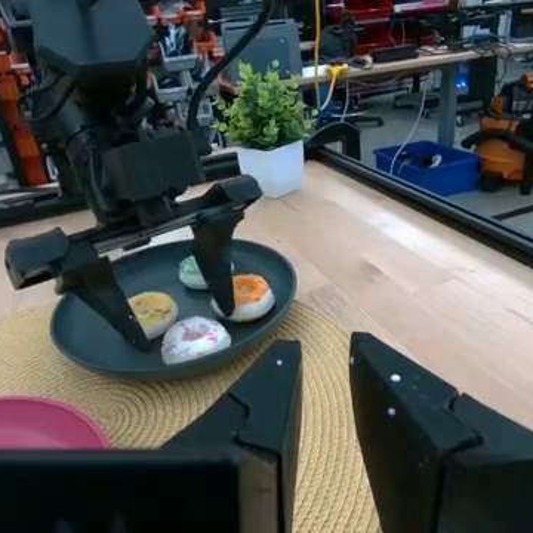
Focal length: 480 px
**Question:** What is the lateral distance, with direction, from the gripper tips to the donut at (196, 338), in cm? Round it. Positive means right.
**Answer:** -7

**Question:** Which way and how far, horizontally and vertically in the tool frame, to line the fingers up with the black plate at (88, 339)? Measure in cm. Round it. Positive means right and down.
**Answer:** [-16, 12]

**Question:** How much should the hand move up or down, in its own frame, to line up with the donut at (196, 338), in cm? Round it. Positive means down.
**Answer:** 11

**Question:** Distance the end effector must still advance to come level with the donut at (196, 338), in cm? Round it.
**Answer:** 20

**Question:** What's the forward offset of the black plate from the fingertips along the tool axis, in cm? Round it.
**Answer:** 23

